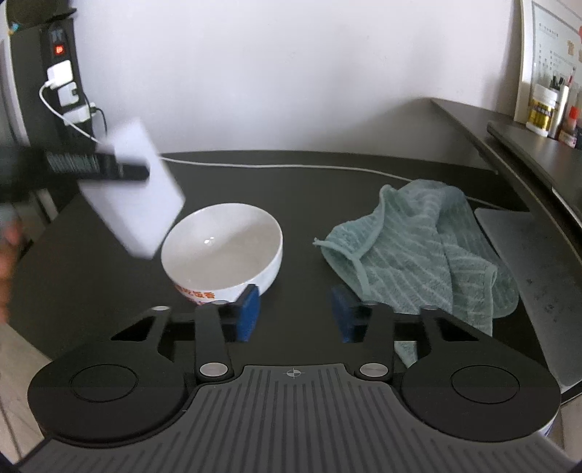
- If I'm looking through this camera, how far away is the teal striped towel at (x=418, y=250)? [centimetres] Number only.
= 29.0
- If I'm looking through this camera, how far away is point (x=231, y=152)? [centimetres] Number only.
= 52.5
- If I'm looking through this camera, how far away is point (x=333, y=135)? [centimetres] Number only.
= 49.1
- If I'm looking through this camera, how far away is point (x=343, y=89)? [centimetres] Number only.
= 43.1
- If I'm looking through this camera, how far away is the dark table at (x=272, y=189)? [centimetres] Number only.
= 41.4
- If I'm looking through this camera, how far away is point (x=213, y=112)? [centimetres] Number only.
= 48.5
